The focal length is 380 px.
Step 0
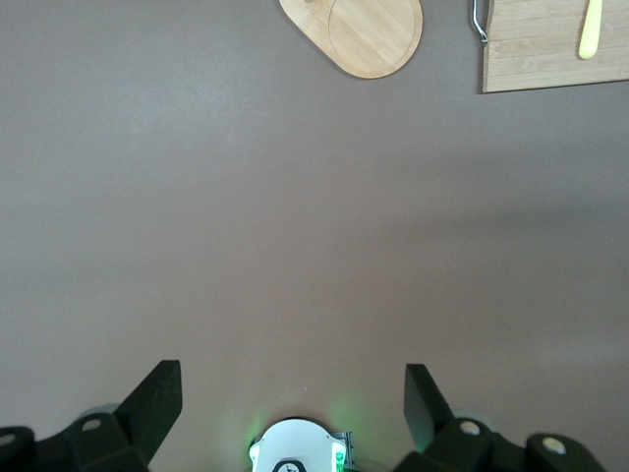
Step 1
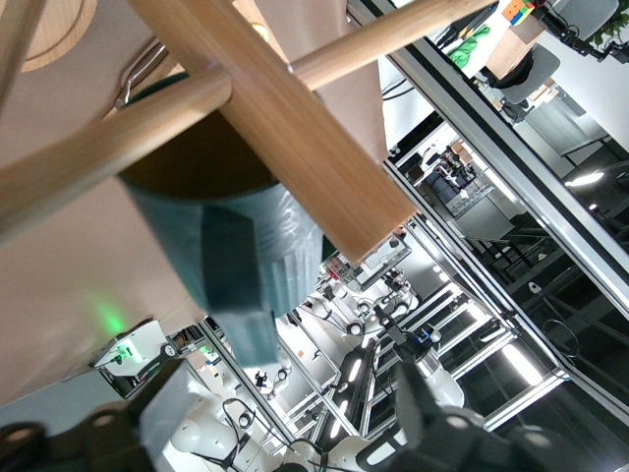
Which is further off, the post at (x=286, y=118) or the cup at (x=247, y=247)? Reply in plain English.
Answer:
the cup
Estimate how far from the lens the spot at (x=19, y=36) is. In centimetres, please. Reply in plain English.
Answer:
The spot at (x=19, y=36) sits about 21.8 cm away.
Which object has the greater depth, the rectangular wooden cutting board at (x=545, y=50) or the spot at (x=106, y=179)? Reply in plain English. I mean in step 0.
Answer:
Looks like the spot at (x=106, y=179).
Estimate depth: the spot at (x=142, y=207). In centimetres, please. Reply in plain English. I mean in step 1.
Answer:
About 12.2 cm from the camera.
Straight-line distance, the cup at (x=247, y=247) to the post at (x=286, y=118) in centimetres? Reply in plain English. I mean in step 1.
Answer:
I'd say 4.4 cm.
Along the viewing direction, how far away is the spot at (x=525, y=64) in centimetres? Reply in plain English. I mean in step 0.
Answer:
52.4 cm.
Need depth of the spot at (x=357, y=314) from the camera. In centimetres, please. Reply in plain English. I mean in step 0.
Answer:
Close to 66.1 cm.
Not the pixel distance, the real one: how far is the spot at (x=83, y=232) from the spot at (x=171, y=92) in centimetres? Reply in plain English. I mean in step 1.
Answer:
It comes to 55.0 cm.
